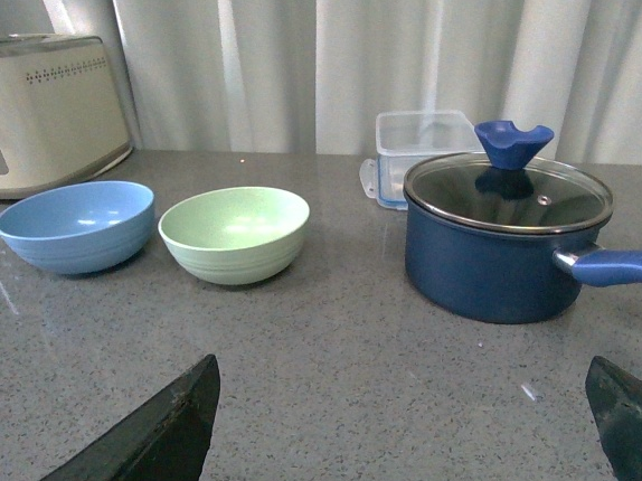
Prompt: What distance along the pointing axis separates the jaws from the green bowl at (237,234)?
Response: 13.7 inches

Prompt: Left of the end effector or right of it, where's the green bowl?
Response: left

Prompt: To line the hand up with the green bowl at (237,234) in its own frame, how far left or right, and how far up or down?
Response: left by 5.4 inches, down by 5.4 inches

